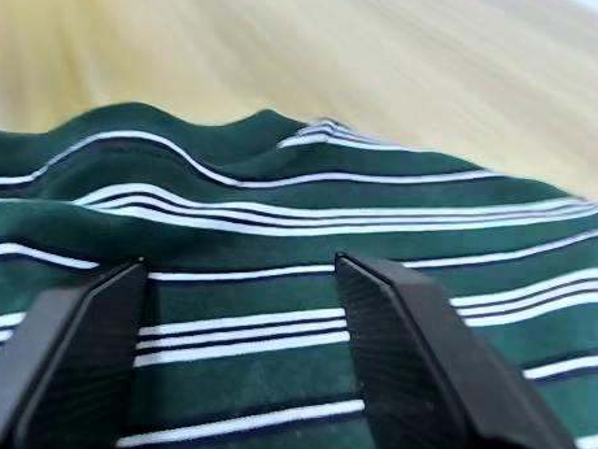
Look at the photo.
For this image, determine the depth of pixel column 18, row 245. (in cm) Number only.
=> 8.5
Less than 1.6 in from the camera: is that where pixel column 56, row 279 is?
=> no
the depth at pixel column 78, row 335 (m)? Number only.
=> 0.063
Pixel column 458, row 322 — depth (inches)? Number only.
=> 2.7
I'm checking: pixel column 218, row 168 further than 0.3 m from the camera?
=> no
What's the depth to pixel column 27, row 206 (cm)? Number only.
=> 8.9
